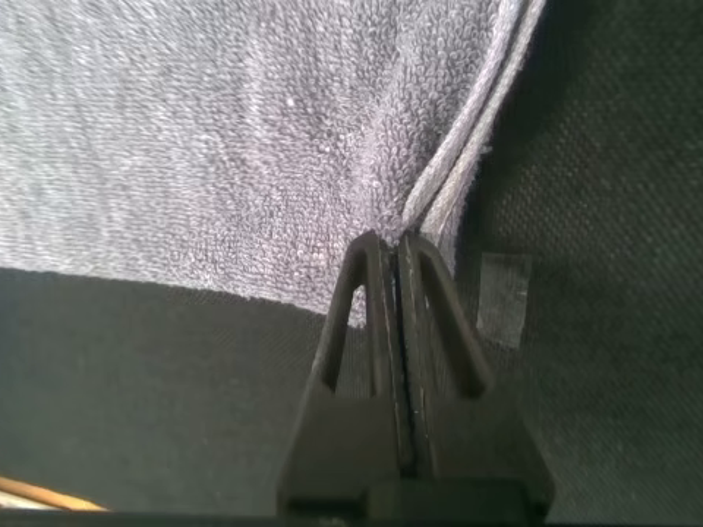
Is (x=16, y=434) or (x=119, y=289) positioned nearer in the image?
(x=119, y=289)

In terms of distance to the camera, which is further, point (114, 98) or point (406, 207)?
point (114, 98)

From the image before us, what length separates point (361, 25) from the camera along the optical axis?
117 millimetres

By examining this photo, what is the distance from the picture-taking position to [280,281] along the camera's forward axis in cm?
16.0

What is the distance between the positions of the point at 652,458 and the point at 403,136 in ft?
0.408

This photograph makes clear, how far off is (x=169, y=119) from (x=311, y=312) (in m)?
0.076

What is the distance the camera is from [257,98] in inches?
5.25

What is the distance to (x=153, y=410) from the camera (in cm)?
21.8

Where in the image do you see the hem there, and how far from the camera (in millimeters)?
(435, 180), 120 millimeters

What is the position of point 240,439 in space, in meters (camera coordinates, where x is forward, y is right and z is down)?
(0.205, -0.048, 0.077)

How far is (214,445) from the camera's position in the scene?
8.40 inches

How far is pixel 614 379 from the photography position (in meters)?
0.139

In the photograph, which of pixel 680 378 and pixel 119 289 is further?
pixel 119 289

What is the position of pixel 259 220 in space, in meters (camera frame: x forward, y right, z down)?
(0.151, -0.029, -0.014)

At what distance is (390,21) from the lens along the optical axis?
11.5cm

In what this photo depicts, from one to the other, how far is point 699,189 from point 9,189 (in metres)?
0.224

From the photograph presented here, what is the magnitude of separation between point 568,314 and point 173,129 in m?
0.129

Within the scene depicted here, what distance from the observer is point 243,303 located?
173 millimetres
